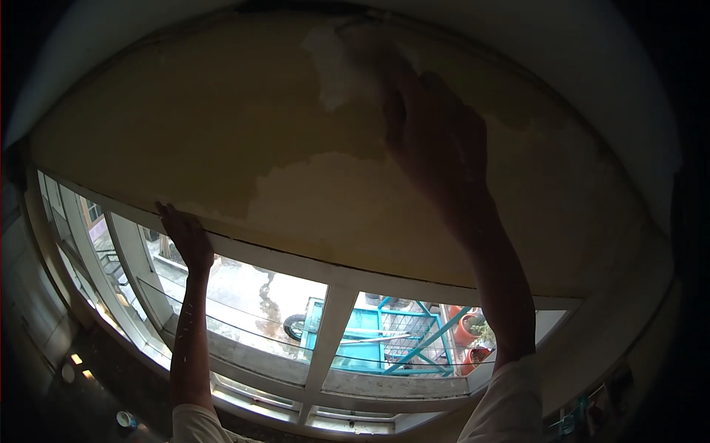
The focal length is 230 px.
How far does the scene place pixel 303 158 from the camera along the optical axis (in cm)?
24.0

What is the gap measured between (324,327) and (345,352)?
1339 millimetres

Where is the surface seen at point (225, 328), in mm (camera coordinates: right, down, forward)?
(-1617, 1459, 2611)

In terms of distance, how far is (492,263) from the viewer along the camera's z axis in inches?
6.84

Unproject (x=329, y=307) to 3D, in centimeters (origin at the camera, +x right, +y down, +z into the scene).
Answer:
(-2.4, 15.4, 39.8)

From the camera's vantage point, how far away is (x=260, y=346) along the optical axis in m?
2.366

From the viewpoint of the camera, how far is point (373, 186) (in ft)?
0.793

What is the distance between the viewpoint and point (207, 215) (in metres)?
0.288

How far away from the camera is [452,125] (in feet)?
0.435

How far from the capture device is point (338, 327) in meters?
0.416

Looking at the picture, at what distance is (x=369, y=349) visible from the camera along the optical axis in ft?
5.103

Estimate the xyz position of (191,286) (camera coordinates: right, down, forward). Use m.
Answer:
(-0.275, 0.115, 0.335)

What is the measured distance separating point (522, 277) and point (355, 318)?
5.741 ft

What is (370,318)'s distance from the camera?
1824 millimetres
